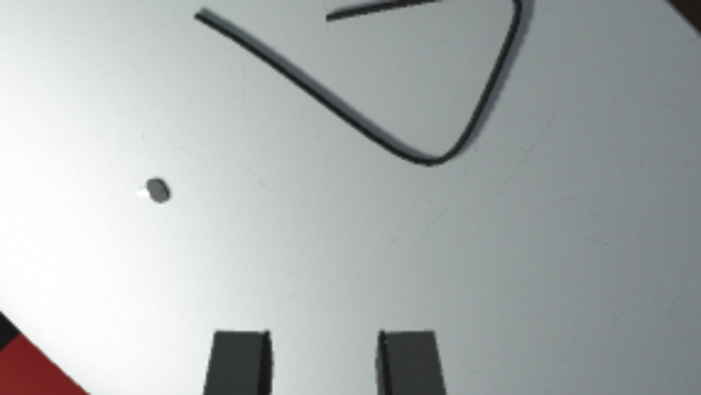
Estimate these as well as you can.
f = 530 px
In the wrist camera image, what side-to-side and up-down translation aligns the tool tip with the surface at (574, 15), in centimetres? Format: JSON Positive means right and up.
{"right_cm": 15.9, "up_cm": 3.4}
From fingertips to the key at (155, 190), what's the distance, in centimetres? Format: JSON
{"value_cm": 43.2}
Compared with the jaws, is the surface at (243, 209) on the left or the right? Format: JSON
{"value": "left"}
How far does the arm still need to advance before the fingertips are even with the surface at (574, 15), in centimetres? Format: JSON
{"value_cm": 21.6}
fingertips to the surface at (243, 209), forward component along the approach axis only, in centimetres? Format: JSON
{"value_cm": 30.9}
